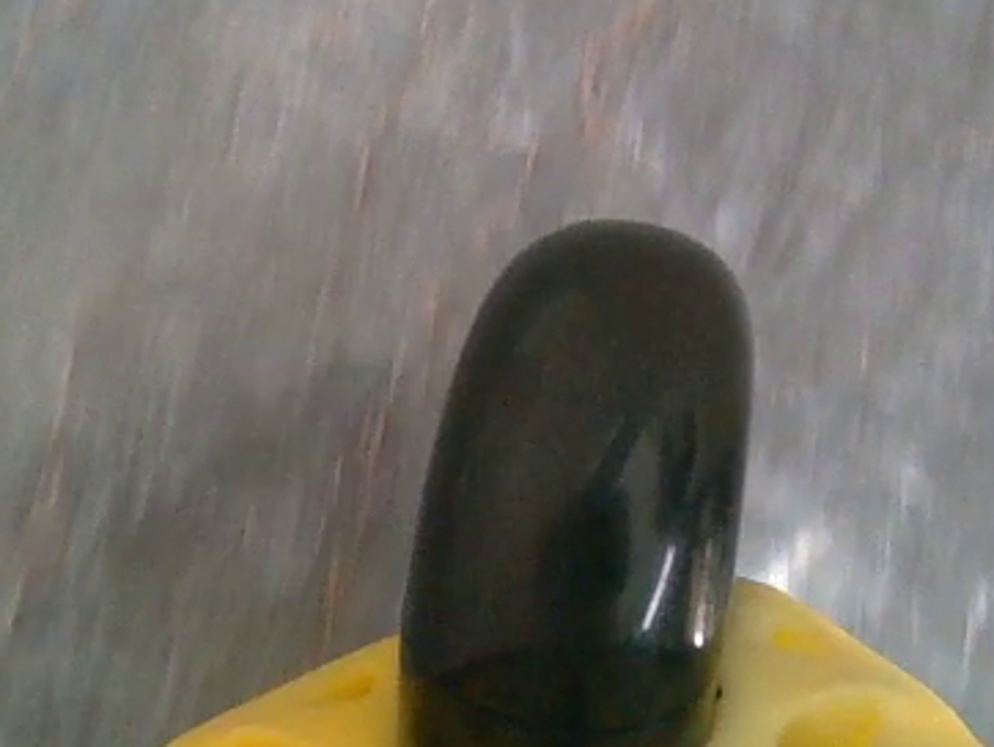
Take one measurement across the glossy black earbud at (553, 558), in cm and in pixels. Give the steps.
True span ≈ 1.9 cm
Endpoints: (416, 540), (729, 583)
Apparent span = √((729 - 416)² + (583 - 540)²) = 316 px
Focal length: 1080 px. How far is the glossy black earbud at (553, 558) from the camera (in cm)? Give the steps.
Depth = focal length × true span / apparent span = 1080 × 1.9 / 316 = 6.5 cm
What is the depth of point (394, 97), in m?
0.14
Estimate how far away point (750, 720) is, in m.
0.07
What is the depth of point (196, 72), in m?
0.13
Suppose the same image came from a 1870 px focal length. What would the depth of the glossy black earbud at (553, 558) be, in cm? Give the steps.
Depth = focal length × true span / apparent span = 1870 × 1.9 / 316 = 11.2 cm
